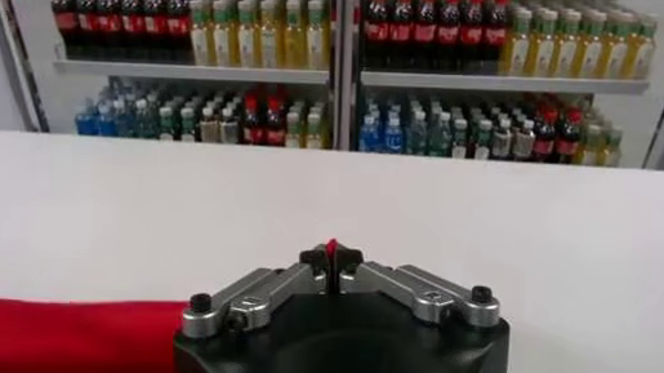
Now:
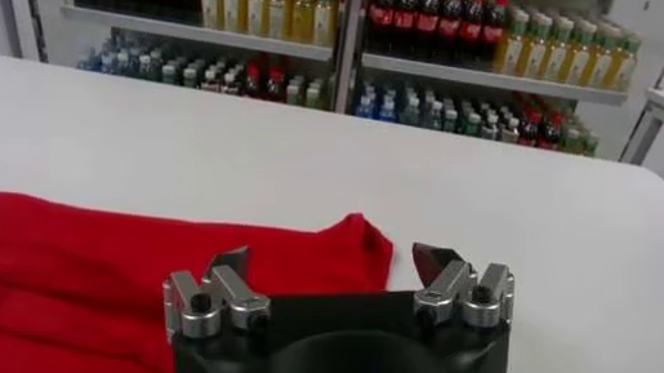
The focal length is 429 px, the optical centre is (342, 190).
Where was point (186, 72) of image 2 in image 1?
[183, 112]
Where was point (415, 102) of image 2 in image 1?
[422, 115]
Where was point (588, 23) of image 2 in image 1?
[596, 12]
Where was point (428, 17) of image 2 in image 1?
[425, 26]
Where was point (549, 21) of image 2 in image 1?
[554, 14]
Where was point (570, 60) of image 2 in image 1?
[582, 52]
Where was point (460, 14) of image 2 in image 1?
[459, 19]
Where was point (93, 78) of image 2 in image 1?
[65, 140]
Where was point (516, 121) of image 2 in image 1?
[530, 123]
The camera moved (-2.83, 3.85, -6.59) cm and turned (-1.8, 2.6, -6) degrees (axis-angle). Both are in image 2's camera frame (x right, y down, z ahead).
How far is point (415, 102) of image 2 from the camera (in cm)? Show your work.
Match in image 1: (422, 115)
Lens distortion: small
Corrected for the turn = (422, 115) rotated by (1.8, -2.6, 6) degrees = (411, 109)
Disparity in y = 109 - 102 = 7 px, too small to triangulate
Depth ≈ 145.5 cm
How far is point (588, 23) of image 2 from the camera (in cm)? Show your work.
Match in image 1: (596, 12)
Lens distortion: small
Corrected for the turn = (596, 12) rotated by (1.8, -2.6, 6) degrees = (591, 27)
Disparity in y = 27 - 23 = 4 px, too small to triangulate
Depth ≈ 136.1 cm
